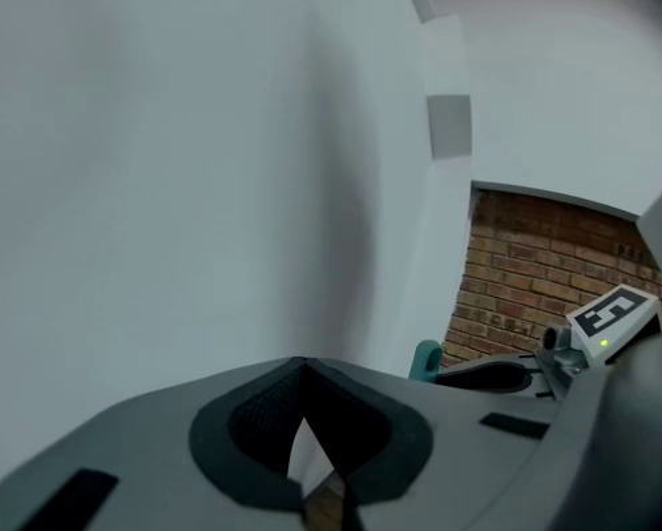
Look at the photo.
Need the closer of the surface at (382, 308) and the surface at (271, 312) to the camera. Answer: the surface at (271, 312)
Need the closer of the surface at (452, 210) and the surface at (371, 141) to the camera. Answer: the surface at (371, 141)
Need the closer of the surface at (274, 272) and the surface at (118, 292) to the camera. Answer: the surface at (118, 292)
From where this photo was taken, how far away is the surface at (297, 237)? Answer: 19.1 centimeters
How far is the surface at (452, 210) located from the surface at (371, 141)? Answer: 49.7 centimeters
